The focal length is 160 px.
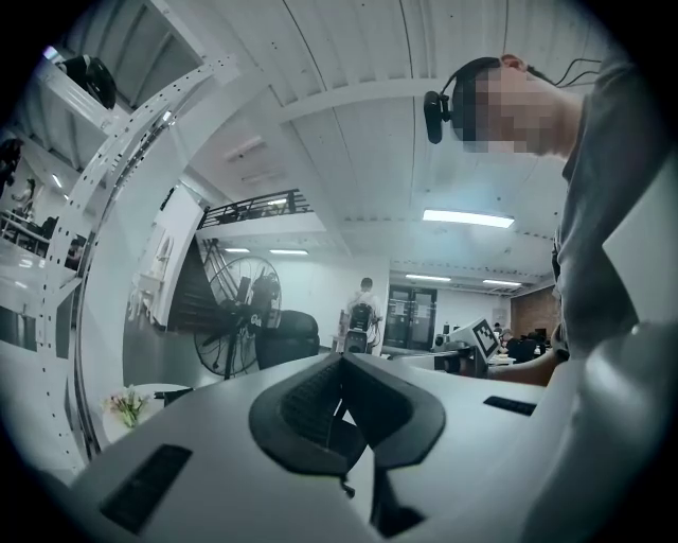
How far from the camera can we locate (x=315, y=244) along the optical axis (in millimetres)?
3972

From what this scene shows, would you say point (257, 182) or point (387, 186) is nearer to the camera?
point (387, 186)

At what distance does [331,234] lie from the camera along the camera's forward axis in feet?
9.912

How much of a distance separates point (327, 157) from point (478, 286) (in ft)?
18.147

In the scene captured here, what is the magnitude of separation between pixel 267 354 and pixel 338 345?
2703 mm

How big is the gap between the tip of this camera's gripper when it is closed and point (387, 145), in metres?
1.911

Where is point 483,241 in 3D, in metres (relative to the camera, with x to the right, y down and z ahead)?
(2.833, -0.599, 2.446)

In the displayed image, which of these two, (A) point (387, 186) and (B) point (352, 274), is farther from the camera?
(B) point (352, 274)

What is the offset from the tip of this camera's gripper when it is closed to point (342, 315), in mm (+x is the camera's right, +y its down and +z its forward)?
(102, 891, 3289)

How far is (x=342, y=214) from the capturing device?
2.710 metres

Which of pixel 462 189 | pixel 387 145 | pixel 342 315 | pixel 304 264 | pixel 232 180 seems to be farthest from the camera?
pixel 232 180

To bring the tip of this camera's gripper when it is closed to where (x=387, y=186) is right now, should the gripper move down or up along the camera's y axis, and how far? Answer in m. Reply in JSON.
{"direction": "up", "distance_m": 1.179}

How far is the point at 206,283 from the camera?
3287 millimetres

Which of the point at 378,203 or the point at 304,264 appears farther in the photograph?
the point at 304,264

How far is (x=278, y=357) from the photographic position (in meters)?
0.835

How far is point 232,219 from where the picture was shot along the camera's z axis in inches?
168.61

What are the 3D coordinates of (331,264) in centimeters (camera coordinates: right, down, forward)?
(-15.9, -18.1, 386.1)

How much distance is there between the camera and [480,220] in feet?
4.990

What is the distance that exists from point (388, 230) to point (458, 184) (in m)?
1.386

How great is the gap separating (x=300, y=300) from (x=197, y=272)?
278.4 cm

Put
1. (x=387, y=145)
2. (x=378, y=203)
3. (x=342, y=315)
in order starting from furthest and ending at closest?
(x=342, y=315) → (x=378, y=203) → (x=387, y=145)

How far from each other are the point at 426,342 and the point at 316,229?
485.0cm

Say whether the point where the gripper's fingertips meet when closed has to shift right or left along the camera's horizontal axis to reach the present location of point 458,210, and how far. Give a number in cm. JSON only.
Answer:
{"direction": "right", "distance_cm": 141.5}

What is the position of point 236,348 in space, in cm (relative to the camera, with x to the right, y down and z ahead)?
(-69.6, 52.8, 93.9)

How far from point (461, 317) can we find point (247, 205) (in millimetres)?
7607

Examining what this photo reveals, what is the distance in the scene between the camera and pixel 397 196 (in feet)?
6.678

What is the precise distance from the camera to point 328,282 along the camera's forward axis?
147.16 inches
